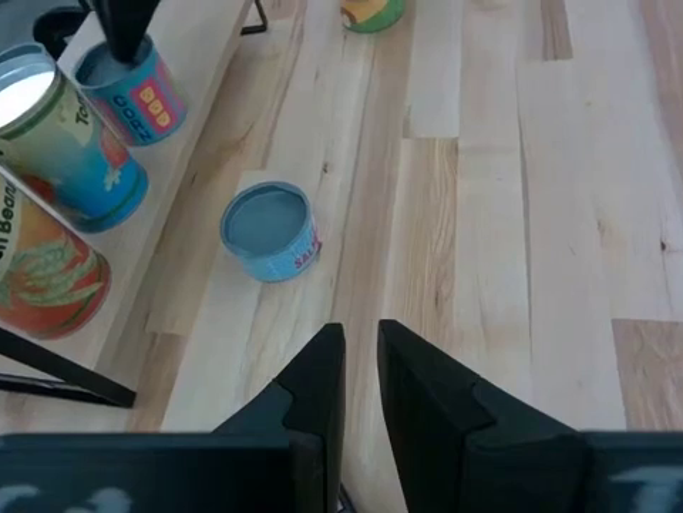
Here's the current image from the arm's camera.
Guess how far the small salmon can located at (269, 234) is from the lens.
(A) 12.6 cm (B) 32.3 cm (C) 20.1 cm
B
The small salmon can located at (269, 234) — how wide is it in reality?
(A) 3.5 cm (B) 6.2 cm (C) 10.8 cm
B
